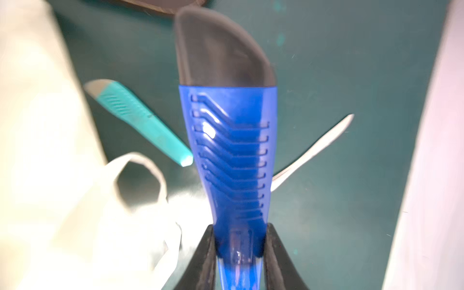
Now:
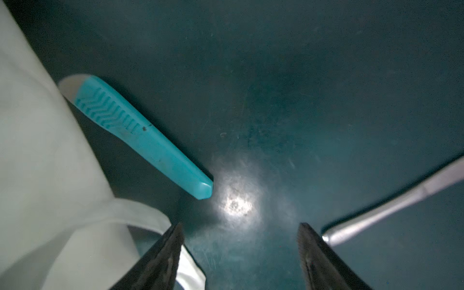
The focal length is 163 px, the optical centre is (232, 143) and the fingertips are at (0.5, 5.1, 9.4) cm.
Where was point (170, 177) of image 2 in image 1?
[165, 150]
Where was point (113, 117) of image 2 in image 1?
[128, 108]
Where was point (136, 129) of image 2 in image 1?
[143, 116]
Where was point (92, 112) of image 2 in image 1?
[112, 104]
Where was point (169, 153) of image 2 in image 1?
[164, 133]
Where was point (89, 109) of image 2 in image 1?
[110, 102]
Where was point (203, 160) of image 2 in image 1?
[186, 140]
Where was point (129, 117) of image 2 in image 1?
[139, 108]
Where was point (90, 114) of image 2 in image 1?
[110, 105]
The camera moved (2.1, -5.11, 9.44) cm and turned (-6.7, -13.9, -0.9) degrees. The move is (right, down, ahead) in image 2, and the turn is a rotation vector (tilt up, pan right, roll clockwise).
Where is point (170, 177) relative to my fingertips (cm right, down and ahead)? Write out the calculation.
In image 1: (165, 150)
Lens distortion: small
With the camera's turn undone = (165, 150) rotated by (6.7, 13.9, 0.9) degrees = (208, 130)
Shift in y = 130 - 177 = -47 px
Pixels from centre = 130 - 143 = -13 px
Depth = (focal length × move down - pixels from centre × move ahead) / shift = (163 × (-5.11) - (-13) × 9.44) / (-47) = (-832.93 - (-122.72)) / (-47) = -710.21 / (-47) = 15.1 cm
Right of the camera ≈ -5.8 cm
Down from the camera ≈ 2.9 cm
From the fingertips = (right, down, depth) - fingertips = (-5.8, 2.9, 15.1) - (0.5, 5.1, 9.4) = (-6.3, -2.2, 5.7) cm
Would the fingertips close on that exact spot? no
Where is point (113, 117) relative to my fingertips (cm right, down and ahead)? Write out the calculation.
In image 1: (128, 108)
Lens distortion: small
With the camera's turn undone = (128, 108) rotated by (6.7, 13.9, 0.9) degrees = (175, 91)
Shift in x = 175 - 113 = 62 px
Pixels from centre = 175 - 232 = -57 px
Depth = (focal length × move right - pixels from centre × move ahead) / shift = (163 × 2.1 - (-57) × 9.44) / 62 = (342.3 - (-538.08)) / 62 = 880.38 / 62 = 14.2 cm
Right of the camera ≈ -10.4 cm
Down from the camera ≈ -2.1 cm
From the fingertips = (right, down, depth) - fingertips = (-10.4, -2.1, 14.2) - (0.5, 5.1, 9.4) = (-10.9, -7.2, 4.8) cm
Would the fingertips close on that exact spot? no
